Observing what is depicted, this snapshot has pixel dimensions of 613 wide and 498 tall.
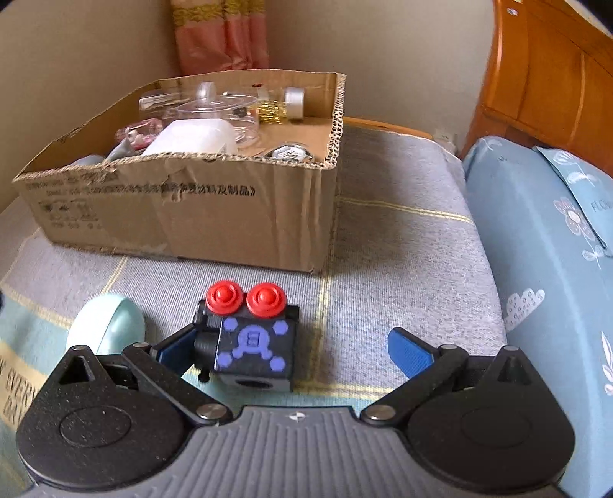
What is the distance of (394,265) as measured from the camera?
185 millimetres

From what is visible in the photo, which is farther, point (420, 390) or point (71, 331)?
point (71, 331)

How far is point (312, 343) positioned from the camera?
15.0 cm

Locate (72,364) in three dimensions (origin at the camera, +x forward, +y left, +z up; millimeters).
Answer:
(66, 72, -33)

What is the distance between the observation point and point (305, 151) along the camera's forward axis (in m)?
0.22

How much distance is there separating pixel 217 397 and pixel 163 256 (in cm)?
10.3

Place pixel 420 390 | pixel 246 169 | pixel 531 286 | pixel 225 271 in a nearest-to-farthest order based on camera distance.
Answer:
1. pixel 420 390
2. pixel 246 169
3. pixel 225 271
4. pixel 531 286

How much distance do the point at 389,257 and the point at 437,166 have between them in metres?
0.17

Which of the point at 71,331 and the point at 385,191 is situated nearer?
the point at 71,331

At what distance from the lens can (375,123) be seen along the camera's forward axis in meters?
0.35

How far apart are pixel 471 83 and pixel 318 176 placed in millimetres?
1015

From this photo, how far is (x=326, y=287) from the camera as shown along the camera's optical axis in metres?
0.17

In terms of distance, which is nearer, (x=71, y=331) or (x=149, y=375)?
(x=149, y=375)

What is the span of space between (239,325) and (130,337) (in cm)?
6.5

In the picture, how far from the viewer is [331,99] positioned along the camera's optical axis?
30.0cm

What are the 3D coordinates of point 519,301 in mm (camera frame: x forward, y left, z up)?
(431, -438, -75)

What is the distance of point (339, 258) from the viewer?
188 mm

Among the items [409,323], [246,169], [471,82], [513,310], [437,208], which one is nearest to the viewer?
[246,169]

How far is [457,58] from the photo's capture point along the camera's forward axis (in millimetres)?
653

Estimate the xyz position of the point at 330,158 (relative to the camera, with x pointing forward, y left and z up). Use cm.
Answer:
(12.4, -1.6, 4.8)

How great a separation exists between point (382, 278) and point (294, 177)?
9.2cm

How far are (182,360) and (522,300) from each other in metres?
0.58

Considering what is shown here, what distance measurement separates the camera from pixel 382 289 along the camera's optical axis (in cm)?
17.2
